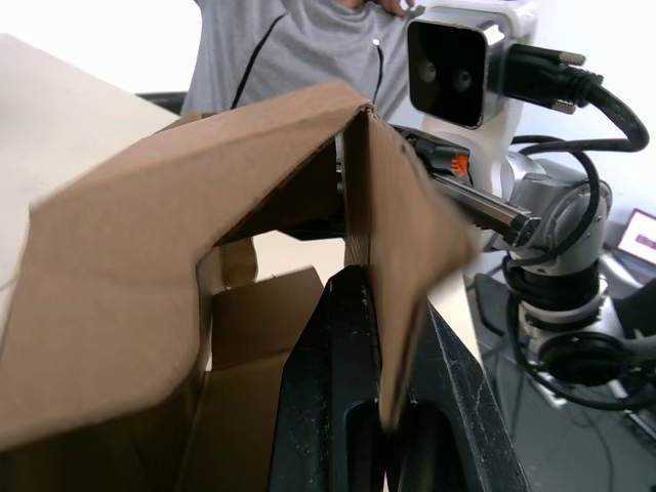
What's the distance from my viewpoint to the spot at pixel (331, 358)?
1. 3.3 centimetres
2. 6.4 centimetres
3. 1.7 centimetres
2
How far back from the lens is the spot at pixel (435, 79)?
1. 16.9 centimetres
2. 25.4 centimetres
1
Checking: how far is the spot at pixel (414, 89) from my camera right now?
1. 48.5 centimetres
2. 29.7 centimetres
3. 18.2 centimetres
3
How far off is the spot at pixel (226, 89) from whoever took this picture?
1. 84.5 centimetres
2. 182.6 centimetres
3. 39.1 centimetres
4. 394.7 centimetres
1
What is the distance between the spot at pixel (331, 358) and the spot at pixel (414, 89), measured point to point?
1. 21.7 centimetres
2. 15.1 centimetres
2
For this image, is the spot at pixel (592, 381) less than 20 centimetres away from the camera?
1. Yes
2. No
2
